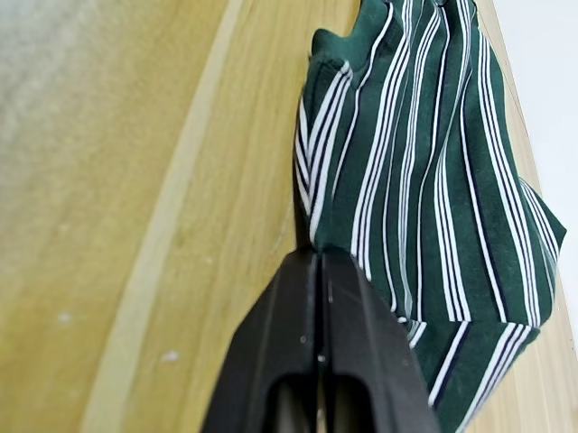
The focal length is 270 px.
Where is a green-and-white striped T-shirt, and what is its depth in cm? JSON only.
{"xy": [408, 182], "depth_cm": 15.4}
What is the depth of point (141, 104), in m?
0.096
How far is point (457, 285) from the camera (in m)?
0.148
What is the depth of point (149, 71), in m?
0.098
